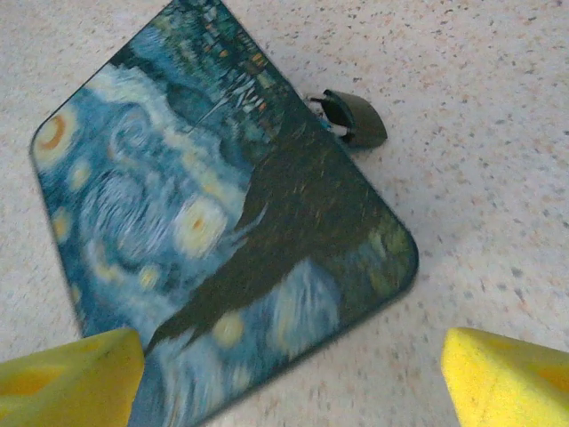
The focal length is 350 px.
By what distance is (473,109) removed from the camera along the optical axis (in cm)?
17.8

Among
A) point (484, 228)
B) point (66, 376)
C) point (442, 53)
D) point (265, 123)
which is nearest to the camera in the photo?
point (66, 376)

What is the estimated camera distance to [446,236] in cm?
16.9

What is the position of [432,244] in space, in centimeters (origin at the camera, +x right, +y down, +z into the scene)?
(7.2, 1.3, 17.1)

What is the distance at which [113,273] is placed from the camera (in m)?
0.142

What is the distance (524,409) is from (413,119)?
0.156 m

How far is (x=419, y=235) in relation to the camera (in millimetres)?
174

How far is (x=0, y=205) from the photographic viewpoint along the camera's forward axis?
0.310 m

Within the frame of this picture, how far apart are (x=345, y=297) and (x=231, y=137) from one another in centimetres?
7.5

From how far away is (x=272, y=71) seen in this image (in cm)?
13.7

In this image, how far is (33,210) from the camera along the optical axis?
291 millimetres

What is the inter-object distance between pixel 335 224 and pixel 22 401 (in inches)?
3.41

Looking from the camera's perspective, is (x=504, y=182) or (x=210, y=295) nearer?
(x=210, y=295)

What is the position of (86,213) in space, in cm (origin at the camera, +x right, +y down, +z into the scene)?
(-9.0, -0.1, 15.6)

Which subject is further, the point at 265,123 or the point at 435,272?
the point at 435,272

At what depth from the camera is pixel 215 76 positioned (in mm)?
147

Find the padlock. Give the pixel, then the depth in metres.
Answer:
[356,117], 0.174 metres

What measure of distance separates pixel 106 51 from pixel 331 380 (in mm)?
322
